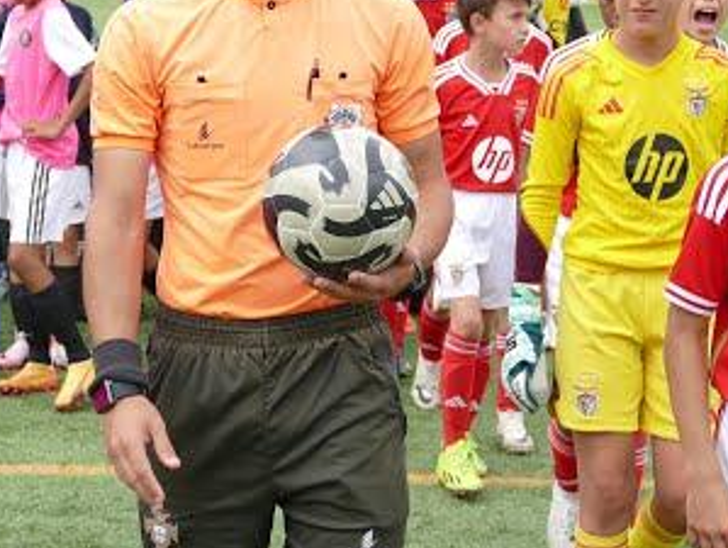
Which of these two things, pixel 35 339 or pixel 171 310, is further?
pixel 35 339

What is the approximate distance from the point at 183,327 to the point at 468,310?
9.98 feet

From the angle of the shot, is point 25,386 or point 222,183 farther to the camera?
point 25,386

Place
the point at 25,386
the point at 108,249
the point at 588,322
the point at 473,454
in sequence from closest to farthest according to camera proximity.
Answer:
the point at 108,249 < the point at 588,322 < the point at 473,454 < the point at 25,386

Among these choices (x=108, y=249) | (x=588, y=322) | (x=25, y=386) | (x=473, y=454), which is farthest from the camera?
(x=25, y=386)

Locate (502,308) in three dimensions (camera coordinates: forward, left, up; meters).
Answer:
(7.88, -0.59, -0.14)

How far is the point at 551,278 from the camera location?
598 centimetres

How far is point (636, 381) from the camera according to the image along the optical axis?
523cm

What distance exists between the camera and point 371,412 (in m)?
3.74

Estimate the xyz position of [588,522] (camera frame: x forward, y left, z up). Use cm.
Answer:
(529, -63, -71)

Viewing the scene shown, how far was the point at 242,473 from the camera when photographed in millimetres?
3735

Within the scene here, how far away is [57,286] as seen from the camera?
330 inches

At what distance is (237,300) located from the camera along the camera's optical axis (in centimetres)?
370

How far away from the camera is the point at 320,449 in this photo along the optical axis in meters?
3.70

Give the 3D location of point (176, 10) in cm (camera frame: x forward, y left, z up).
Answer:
(366, 38, 53)

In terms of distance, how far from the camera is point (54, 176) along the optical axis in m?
8.55

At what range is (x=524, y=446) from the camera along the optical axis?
7.73m

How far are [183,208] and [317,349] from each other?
0.40m

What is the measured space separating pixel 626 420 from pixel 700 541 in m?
1.17

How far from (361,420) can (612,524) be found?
5.67 ft

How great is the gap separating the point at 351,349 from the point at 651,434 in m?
1.75

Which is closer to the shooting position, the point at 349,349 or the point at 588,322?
the point at 349,349

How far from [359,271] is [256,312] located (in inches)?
10.8
